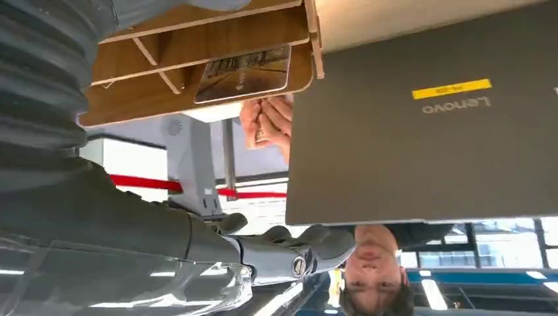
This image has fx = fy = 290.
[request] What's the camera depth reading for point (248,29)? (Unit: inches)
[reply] 6.8
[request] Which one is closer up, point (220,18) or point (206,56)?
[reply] point (220,18)
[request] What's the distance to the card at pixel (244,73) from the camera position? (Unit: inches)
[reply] 6.5
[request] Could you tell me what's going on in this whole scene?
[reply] This is an upside-down view of a bright indoor space with large windows in the background. A grey robotic arm and hand reach in from the left, near a wooden piece with compartments. A person with dark hair is looking toward the camera.
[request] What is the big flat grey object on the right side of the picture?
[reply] It looks like the lid of a Lenovo laptop.
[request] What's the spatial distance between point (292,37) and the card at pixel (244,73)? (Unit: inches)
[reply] 1.4
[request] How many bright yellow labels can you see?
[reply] There is one bright yellow label.
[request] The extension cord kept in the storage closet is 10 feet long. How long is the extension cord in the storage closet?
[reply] The extension cord is 10 feet long.
